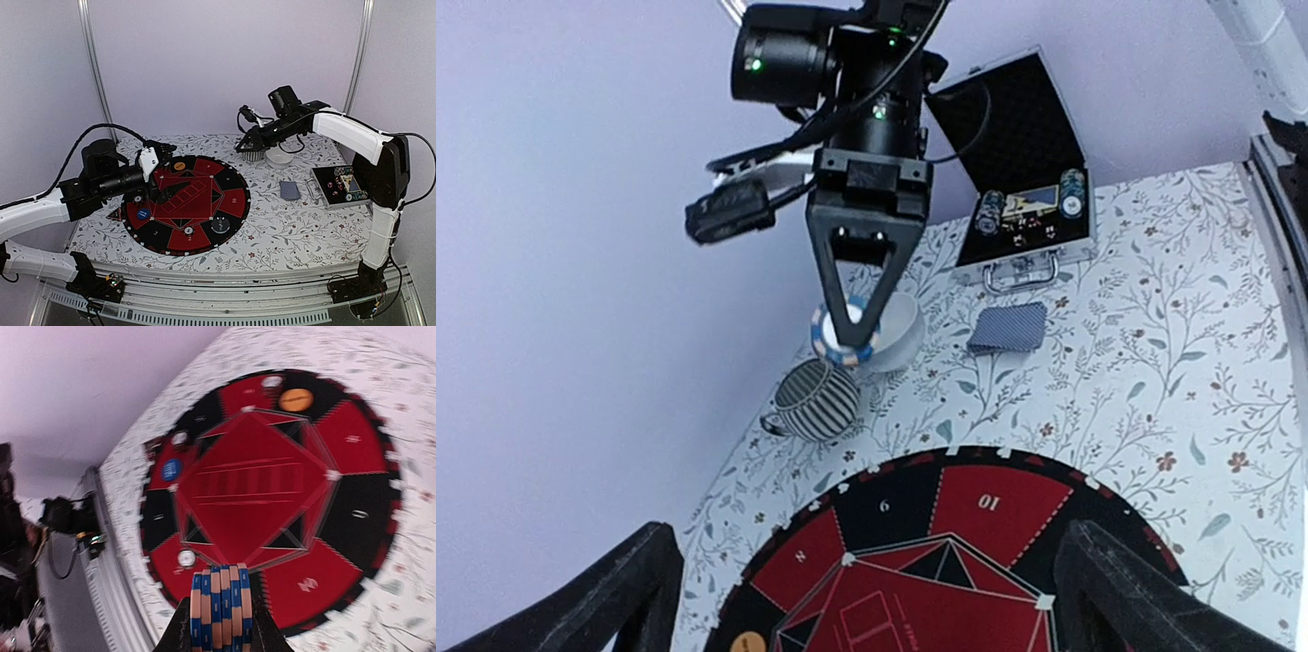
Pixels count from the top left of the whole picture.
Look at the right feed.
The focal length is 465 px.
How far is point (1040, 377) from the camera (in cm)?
46.4
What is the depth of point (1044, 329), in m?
0.503
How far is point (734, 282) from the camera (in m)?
0.714
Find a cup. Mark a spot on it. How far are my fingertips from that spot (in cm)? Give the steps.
Where the fingertips would meet: at (869, 554), depth ≈ 9.4 cm
Cup: at (818, 401), depth ≈ 53.3 cm
Ahead = object depth − fingertip depth = 53.3 − 9.4 = 43.9 cm
Right of the fingertips ≈ -5.8 cm
Down from the fingertips ≈ 4.3 cm
Total distance = √(ahead² + right² + down²) = √(43.9² + (-5.8)² + 4.3²) = 44.5 cm
